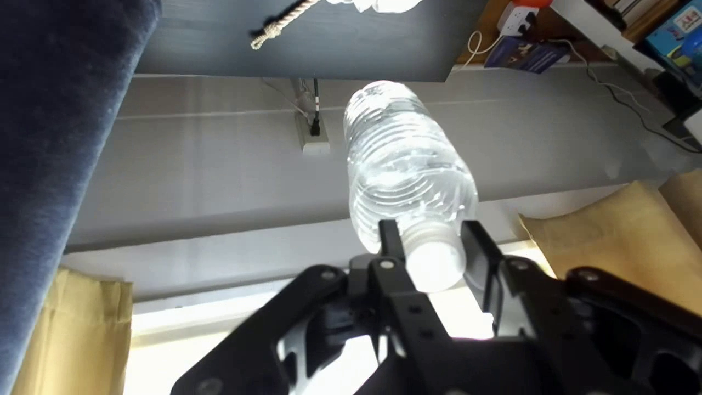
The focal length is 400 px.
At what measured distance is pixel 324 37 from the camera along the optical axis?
2.484 ft

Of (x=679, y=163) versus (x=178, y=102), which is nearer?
(x=178, y=102)

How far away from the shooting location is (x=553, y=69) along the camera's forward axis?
5.269ft

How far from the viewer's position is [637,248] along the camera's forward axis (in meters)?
0.94

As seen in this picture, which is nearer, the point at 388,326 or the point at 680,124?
the point at 388,326

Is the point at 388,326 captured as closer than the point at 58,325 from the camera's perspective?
Yes

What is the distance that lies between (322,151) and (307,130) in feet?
0.22

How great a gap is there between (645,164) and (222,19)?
139.4 cm

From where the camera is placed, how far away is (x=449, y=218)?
174 mm

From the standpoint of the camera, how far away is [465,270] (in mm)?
156

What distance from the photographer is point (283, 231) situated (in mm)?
803

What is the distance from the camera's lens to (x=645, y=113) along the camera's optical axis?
1.50 m

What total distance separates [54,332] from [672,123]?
1.76 meters

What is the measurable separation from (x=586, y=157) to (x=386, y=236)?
1421 mm

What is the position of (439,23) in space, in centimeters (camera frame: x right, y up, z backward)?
(16.7, 34.3, -78.7)

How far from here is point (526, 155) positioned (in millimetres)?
1310

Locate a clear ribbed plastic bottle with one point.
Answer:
[403, 148]

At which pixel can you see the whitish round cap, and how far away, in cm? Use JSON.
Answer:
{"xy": [437, 268], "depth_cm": 15.7}

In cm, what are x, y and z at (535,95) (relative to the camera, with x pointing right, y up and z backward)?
(67.6, 38.3, -149.8)
